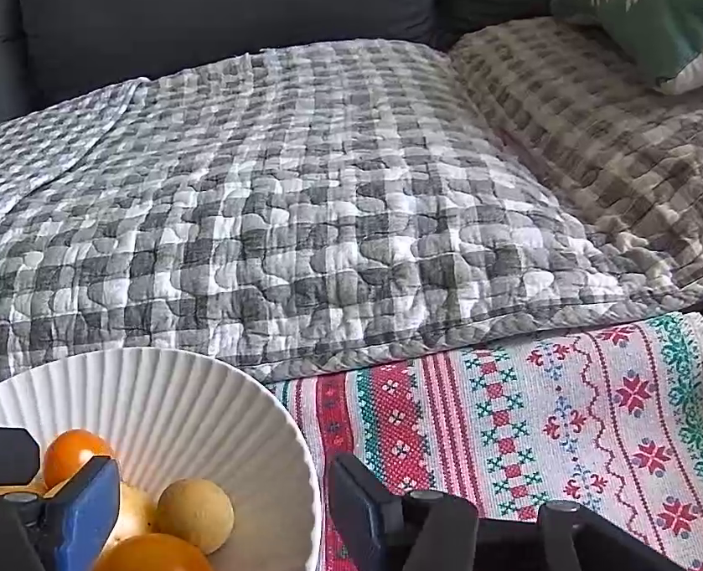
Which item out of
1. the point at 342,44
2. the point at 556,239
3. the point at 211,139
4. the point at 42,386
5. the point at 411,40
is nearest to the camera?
the point at 42,386

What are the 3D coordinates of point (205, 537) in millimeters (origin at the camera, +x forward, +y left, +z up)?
(184, 45, -81)

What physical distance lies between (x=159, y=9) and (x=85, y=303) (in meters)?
0.526

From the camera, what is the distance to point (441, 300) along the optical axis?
0.919ft

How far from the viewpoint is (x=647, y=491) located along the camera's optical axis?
8.20 inches

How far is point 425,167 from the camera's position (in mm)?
352

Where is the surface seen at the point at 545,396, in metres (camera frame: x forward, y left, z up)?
(0.239, -0.079, -0.042)

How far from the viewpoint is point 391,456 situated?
241mm

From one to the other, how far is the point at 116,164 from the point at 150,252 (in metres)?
0.166

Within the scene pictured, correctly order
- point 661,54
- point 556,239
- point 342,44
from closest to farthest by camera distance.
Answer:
point 556,239 → point 661,54 → point 342,44

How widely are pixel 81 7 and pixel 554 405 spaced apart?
756mm

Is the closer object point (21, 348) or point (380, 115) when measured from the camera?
point (21, 348)

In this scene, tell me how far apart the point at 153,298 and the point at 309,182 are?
0.110 meters

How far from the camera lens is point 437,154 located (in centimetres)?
37.0

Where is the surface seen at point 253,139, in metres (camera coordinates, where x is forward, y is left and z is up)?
(0.437, 0.068, 0.105)

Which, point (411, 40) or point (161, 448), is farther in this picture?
point (411, 40)

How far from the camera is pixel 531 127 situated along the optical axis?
46.7 cm

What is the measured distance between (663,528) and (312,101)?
0.429 metres

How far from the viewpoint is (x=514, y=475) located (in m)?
0.228

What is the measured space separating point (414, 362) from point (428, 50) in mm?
511

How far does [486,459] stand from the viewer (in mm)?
236

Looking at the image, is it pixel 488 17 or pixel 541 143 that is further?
pixel 488 17

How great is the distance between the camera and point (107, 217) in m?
0.358
